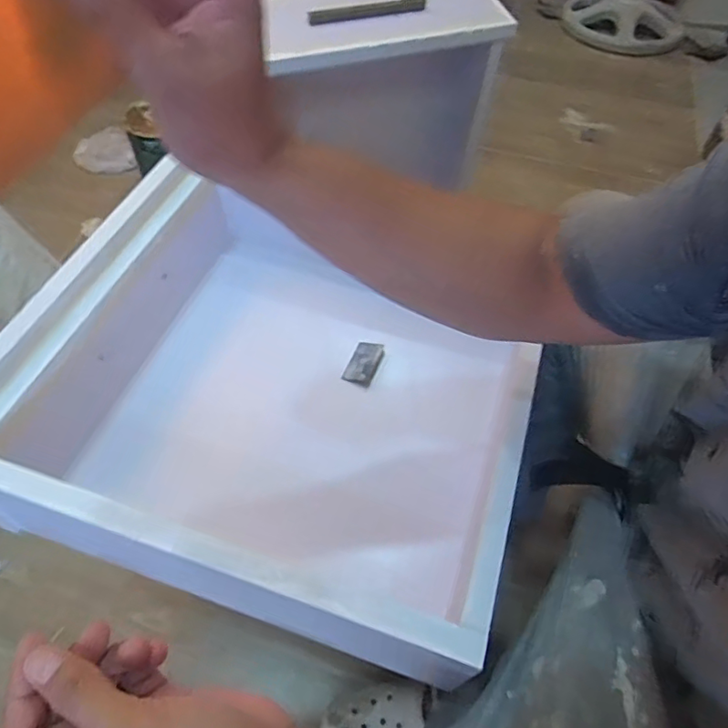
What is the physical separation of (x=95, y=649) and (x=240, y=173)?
0.258 metres

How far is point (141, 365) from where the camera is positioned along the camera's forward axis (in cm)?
63.5

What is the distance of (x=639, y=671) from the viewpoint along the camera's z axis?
39.5 centimetres

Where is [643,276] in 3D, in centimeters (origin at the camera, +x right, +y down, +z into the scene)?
(16.3, -5.1, 32.0)

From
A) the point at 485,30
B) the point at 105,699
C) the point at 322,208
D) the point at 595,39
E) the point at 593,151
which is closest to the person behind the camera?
the point at 105,699

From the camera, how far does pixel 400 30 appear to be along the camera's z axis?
0.896 meters

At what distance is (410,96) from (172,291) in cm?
68.7

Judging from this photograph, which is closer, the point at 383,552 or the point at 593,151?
the point at 383,552

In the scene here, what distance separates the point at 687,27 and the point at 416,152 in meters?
1.490

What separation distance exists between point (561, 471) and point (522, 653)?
0.154 m

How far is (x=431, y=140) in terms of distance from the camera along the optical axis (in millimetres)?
1195

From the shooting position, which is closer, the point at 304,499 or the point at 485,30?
the point at 304,499

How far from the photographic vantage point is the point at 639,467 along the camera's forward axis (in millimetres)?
488

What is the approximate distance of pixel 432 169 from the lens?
1.269 m

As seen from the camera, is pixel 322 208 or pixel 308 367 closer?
pixel 322 208

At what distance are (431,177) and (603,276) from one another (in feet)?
3.371

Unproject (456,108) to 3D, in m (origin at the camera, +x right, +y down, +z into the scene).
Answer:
(0.192, -0.531, 1.136)

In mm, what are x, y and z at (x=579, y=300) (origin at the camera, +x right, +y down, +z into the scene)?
(140, -41, 357)

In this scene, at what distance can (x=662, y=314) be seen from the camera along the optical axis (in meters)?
0.328

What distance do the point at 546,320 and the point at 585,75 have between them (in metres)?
1.803

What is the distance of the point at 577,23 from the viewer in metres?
1.964

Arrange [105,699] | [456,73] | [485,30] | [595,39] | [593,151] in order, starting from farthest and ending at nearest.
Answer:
[595,39] > [593,151] > [456,73] > [485,30] > [105,699]

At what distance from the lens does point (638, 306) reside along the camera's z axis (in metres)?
0.333
